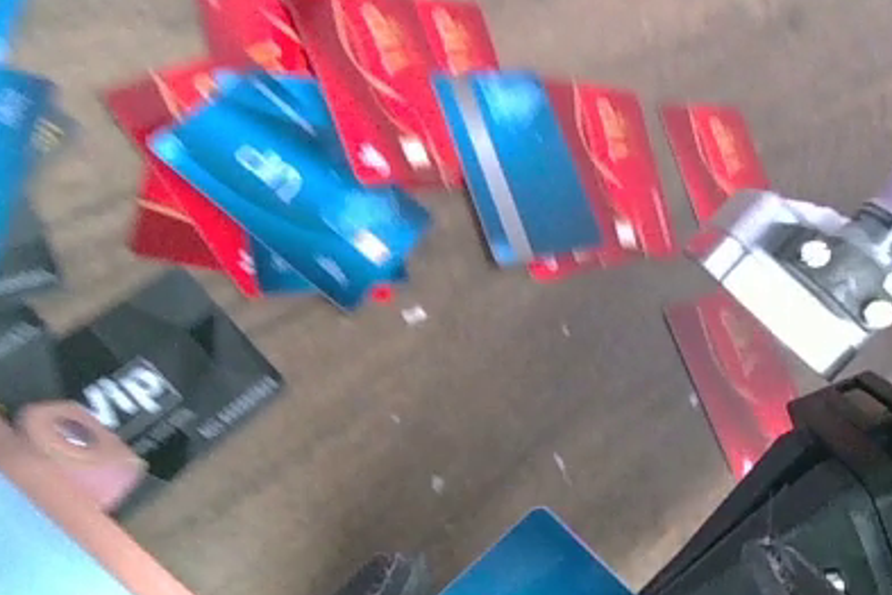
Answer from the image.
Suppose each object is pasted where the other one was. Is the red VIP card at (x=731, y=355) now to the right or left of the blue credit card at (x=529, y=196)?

Left

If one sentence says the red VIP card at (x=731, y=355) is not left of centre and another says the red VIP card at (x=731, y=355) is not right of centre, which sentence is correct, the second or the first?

The first

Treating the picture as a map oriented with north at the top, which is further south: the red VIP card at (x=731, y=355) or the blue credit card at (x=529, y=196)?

The red VIP card

